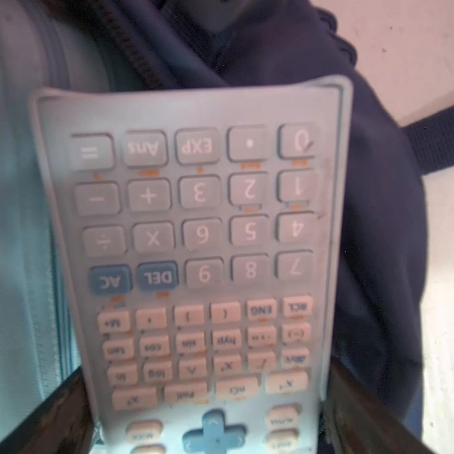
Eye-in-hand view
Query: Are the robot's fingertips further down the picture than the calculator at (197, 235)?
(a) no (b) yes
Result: (b)
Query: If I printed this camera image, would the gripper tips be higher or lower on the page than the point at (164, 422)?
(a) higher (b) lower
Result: (a)
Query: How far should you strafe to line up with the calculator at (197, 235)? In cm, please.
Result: Left by 0.6cm.
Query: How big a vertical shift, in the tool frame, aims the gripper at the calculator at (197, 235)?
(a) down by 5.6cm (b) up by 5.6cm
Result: (b)
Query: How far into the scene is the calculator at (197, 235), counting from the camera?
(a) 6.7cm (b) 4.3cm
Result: (a)
